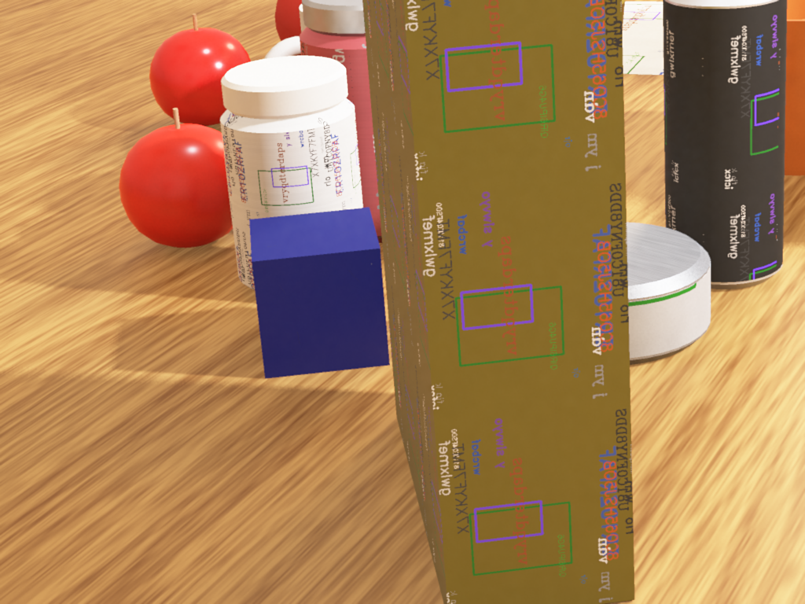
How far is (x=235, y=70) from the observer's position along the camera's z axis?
0.764 meters

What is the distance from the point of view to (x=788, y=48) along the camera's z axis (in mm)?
861

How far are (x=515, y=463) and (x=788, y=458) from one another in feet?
0.481

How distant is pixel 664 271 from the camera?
68.0 cm

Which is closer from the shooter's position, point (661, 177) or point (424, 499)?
point (424, 499)

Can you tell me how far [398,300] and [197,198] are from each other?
10.42 inches

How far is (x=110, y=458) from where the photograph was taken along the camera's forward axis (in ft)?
2.092

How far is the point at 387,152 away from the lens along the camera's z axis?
553 millimetres

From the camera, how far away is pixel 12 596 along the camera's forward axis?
21.67 inches

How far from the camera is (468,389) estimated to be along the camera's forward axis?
48.6 centimetres

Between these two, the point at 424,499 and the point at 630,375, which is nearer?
the point at 424,499

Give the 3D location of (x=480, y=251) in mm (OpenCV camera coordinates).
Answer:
(22, -14, 471)

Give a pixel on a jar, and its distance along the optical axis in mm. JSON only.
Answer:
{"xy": [287, 144], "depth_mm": 738}

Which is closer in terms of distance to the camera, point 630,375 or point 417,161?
point 417,161

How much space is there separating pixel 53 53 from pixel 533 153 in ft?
2.901

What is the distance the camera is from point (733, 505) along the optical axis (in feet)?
1.874

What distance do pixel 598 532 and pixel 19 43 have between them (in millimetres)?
927

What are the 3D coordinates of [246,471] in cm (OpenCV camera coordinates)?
(-5.8, 6.3, 62.0)
